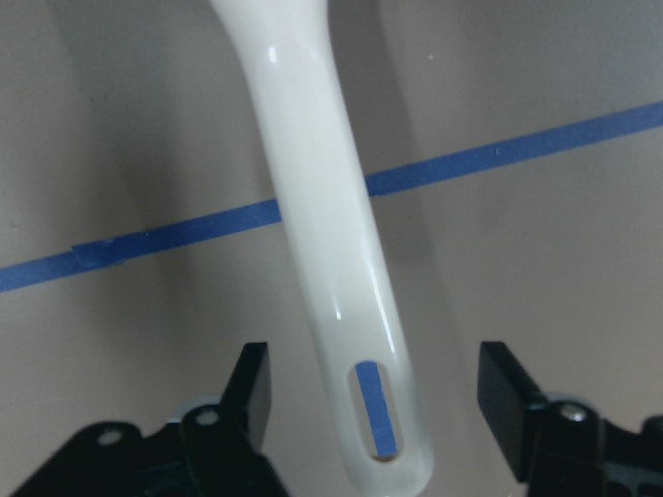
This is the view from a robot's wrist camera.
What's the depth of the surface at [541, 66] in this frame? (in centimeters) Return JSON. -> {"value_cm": 18.4}
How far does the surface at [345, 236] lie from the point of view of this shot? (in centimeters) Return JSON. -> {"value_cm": 12.7}
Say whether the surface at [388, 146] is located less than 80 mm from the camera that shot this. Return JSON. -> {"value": false}
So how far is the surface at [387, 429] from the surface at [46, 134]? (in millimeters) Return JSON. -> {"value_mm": 193}
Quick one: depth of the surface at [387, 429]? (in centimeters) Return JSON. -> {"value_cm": 23.5}
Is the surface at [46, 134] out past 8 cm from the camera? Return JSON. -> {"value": true}
